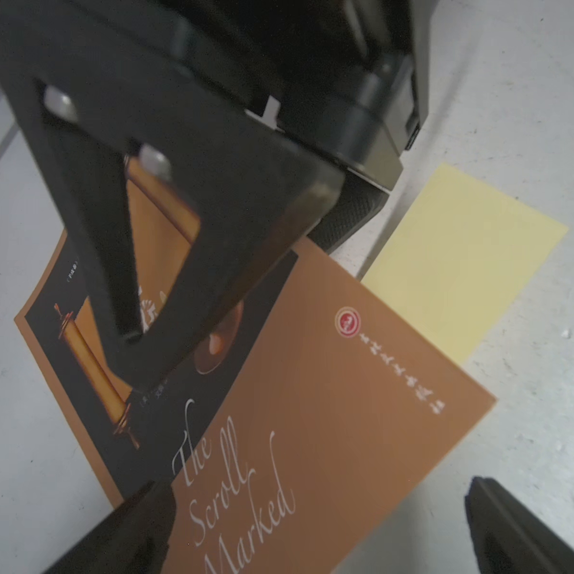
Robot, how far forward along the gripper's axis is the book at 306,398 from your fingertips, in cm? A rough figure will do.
2

